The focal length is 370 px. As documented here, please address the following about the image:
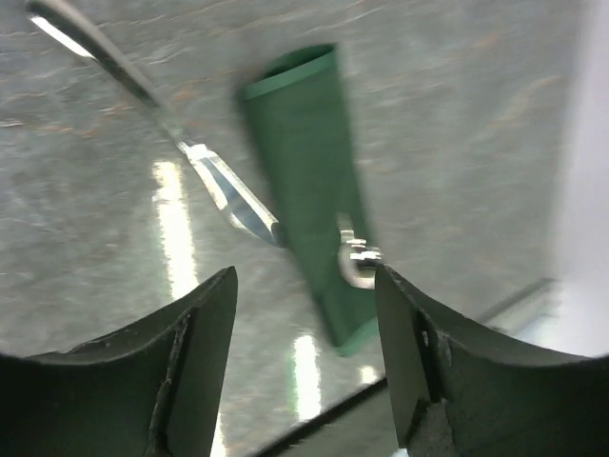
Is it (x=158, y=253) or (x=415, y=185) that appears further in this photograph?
(x=415, y=185)

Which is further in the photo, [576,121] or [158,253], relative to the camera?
[576,121]

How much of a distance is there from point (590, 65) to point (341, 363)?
590mm

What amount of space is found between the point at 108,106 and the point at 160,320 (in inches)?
6.88

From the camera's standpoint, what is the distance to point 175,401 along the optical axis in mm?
82

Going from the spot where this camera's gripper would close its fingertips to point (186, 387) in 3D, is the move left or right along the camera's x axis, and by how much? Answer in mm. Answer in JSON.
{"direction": "left", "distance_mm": 28}

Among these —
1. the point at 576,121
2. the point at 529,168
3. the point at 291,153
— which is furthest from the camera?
the point at 576,121

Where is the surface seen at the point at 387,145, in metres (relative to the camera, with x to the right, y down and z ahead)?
(0.074, -0.081, 0.356)

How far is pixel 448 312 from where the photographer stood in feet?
0.332

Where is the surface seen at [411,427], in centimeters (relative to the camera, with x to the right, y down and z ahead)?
(2.7, 5.3, 9.9)

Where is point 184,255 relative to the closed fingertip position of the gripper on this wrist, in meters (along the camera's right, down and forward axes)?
(-0.087, -0.001, 0.113)

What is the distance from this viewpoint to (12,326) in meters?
0.212

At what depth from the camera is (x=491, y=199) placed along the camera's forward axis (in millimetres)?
492

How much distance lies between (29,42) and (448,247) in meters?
0.428

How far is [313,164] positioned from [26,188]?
181 mm

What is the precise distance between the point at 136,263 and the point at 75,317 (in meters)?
0.048

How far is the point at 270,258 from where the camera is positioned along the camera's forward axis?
0.306m

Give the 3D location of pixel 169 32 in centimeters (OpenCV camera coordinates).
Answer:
(-8.5, -12.0, 22.5)

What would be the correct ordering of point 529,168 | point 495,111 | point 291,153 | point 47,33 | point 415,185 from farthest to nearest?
point 529,168 > point 495,111 > point 415,185 > point 291,153 > point 47,33

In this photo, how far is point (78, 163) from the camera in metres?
0.213

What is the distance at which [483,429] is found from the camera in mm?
61

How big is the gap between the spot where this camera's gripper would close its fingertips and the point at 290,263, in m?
0.170

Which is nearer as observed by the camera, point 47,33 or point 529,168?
point 47,33

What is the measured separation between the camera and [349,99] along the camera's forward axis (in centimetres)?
31.7

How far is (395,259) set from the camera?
0.401 meters

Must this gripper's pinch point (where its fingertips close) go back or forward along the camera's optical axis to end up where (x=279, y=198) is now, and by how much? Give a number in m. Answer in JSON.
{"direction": "forward", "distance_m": 0.135}

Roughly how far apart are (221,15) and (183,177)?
0.354 feet
